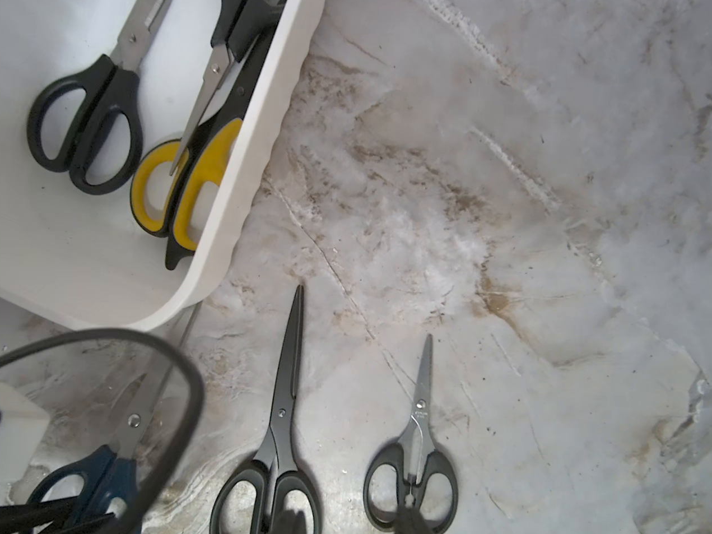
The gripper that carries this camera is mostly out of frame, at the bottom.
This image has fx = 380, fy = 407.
<question>tool tip to the shallow white plastic tub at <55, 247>, in tool frame</question>
<answer>About 19.7 cm left, 1.4 cm up and 17.6 cm forward.</answer>
<question>In the direction the gripper is pointing, how far off is the scissors at <271, 459>?</question>
<answer>11.6 cm in the pointing direction.</answer>
<question>Tell me which way, left or right, the TCP should go for the scissors at <271, 459>.</question>
<answer>Should be left.</answer>
